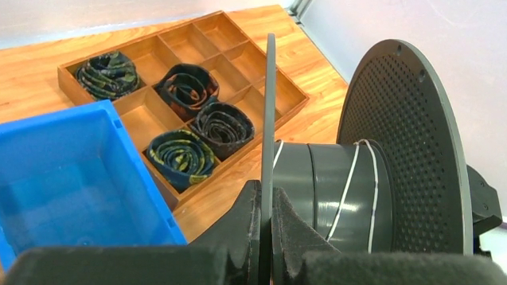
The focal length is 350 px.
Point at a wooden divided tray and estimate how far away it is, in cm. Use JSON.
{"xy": [206, 41], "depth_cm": 64.7}
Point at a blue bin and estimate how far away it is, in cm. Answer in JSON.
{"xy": [56, 177], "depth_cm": 44.9}
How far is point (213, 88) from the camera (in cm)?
56.0
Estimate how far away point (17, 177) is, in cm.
42.1
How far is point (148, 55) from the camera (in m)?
0.614
